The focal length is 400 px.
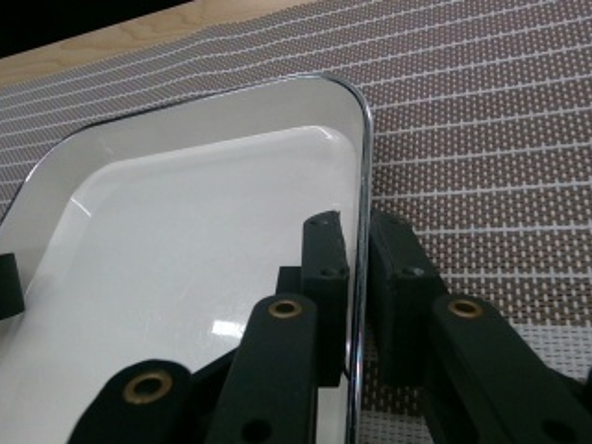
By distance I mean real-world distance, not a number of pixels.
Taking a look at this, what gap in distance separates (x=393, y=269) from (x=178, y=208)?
0.319ft

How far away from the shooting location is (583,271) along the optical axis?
3.49 inches

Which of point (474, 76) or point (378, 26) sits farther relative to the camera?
point (378, 26)

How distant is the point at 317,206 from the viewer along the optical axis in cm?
11.4

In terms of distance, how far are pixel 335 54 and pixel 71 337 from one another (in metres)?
0.141

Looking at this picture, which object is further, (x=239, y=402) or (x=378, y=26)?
(x=378, y=26)

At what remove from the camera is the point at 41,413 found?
0.394 ft

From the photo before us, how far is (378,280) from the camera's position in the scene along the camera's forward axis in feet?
0.253

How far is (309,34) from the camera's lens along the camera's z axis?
0.578 feet

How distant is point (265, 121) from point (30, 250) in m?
0.109

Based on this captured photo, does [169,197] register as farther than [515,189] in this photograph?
Yes

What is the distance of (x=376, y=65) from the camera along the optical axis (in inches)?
5.87

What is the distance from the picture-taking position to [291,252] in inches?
4.28

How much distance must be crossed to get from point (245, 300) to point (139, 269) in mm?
50

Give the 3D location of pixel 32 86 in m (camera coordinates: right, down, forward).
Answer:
(-0.174, -0.090, 0.274)

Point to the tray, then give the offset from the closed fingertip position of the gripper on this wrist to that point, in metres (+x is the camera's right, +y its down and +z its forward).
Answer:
(185, 213), offset (-0.054, -0.011, 0.032)

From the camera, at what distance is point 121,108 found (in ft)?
0.693

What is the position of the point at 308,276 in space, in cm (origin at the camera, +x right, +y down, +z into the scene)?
(0.2, 1.0, 7.3)
